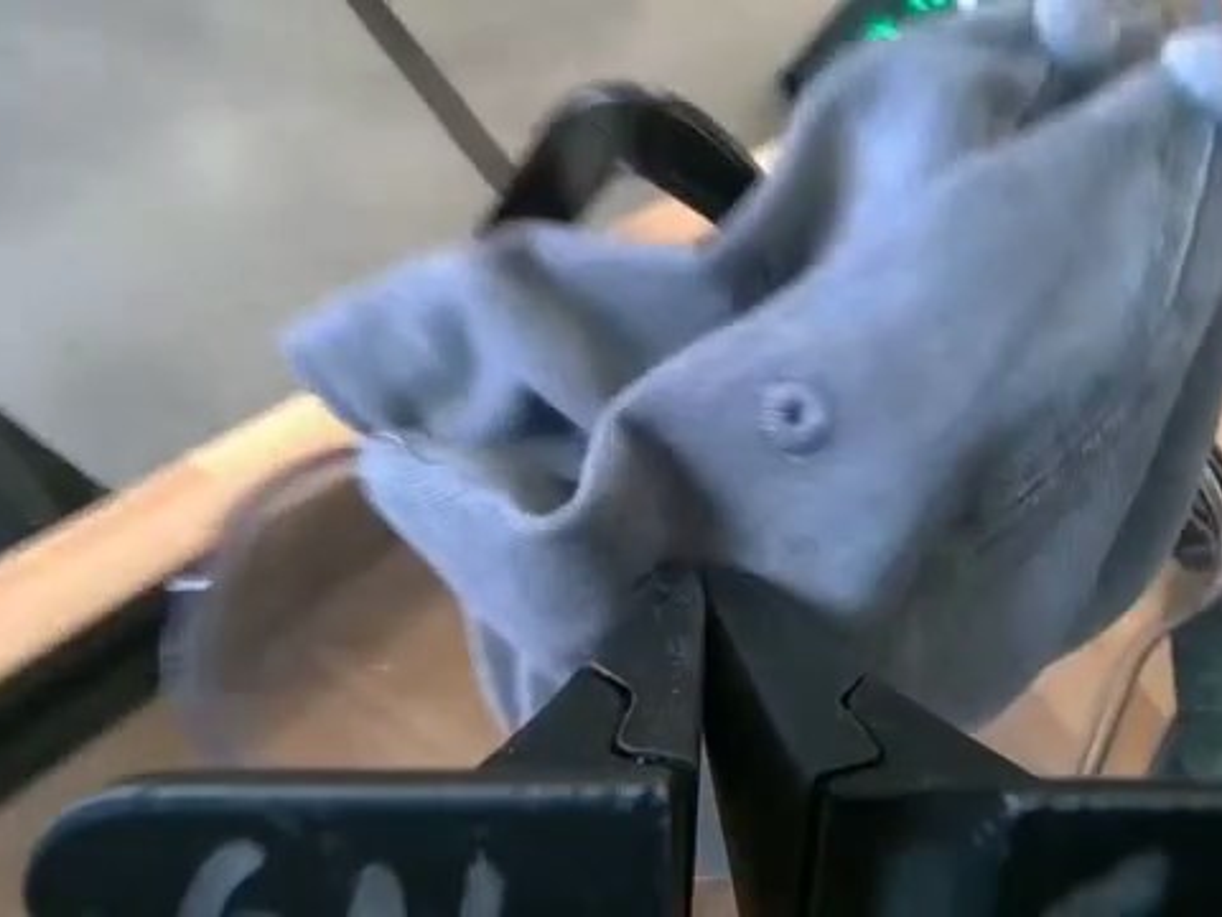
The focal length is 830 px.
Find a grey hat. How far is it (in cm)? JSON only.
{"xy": [871, 403], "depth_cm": 10.4}
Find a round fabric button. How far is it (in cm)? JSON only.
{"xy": [793, 403], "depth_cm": 10.5}
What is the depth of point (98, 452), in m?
1.012
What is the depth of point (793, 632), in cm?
8.3
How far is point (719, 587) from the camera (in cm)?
9.8
